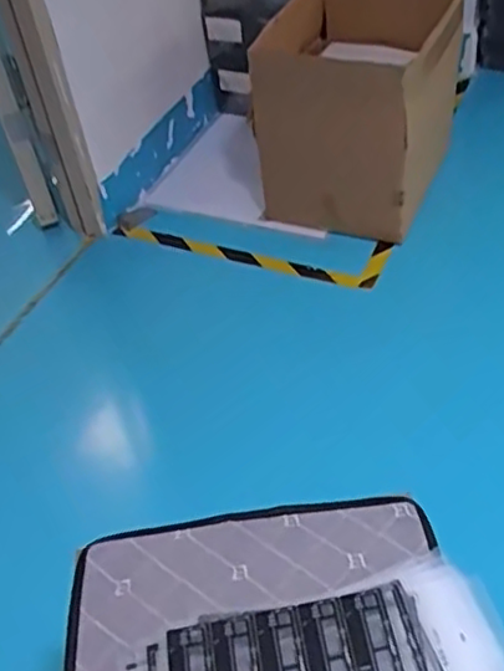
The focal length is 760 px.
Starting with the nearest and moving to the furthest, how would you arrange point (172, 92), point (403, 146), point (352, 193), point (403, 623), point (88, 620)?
point (403, 623) < point (88, 620) < point (403, 146) < point (352, 193) < point (172, 92)

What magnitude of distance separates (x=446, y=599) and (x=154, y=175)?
1632mm

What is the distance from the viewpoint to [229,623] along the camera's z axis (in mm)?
621

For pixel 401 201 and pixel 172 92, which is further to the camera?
pixel 172 92

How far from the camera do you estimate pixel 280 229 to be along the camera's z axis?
72.30 inches

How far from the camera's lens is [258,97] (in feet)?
5.212

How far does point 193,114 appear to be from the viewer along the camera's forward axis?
209.6 cm

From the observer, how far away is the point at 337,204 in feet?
5.614

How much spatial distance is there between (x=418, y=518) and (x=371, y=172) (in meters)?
1.108

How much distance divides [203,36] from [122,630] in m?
1.739

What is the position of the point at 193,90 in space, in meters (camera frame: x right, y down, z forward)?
(-0.159, -0.670, 2.067)

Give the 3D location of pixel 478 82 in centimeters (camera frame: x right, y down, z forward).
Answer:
(64.3, -71.9, 211.0)

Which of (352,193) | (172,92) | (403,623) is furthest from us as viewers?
(172,92)

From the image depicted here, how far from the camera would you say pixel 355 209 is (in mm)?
1710

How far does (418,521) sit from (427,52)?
1.076 m

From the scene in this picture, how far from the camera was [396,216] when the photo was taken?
1623mm

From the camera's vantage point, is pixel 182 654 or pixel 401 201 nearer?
pixel 182 654

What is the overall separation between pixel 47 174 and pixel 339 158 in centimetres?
70.3

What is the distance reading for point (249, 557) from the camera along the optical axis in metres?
0.693

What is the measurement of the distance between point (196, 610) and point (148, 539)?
0.296 feet

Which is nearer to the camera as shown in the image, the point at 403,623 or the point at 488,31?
the point at 403,623

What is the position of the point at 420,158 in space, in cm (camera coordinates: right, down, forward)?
(35.6, -37.6, 158.4)

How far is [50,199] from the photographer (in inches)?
73.08
